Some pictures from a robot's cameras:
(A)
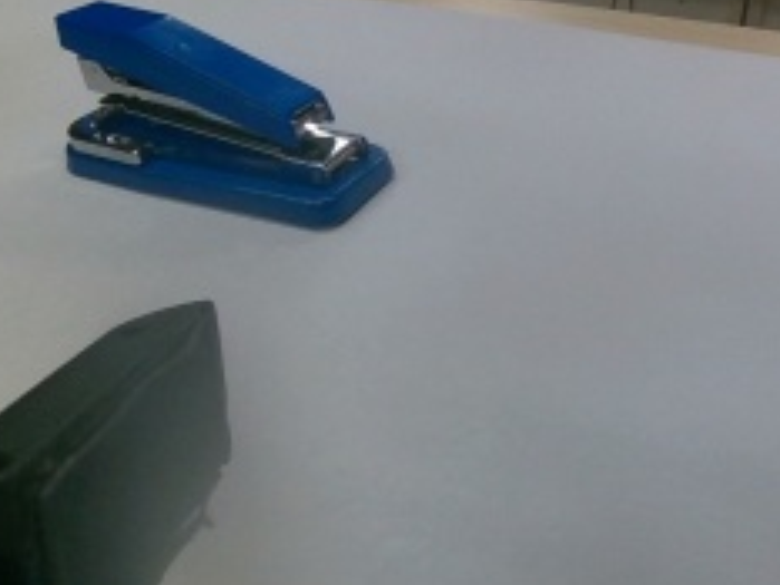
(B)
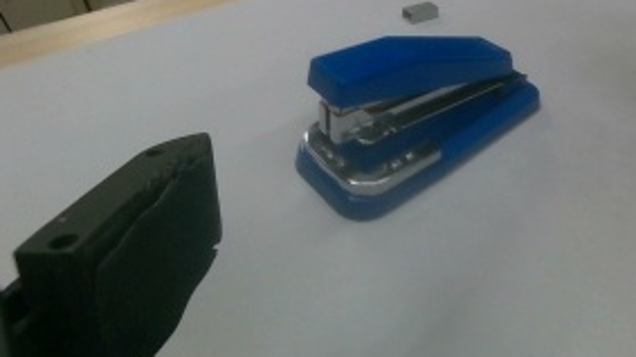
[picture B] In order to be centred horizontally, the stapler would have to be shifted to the left.
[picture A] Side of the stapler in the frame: left.
